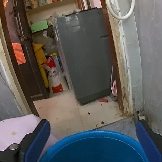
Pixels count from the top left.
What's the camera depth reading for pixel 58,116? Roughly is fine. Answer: Estimated at 1.19 meters.
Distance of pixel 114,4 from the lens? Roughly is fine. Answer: Its depth is about 0.65 meters.
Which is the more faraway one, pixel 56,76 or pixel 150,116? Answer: Pixel 56,76, I'd say.
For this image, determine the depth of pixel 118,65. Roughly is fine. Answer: 0.82 meters or so.
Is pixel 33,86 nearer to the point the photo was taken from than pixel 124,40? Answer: No.
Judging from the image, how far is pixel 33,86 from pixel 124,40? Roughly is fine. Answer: About 1.24 meters, straight-line.
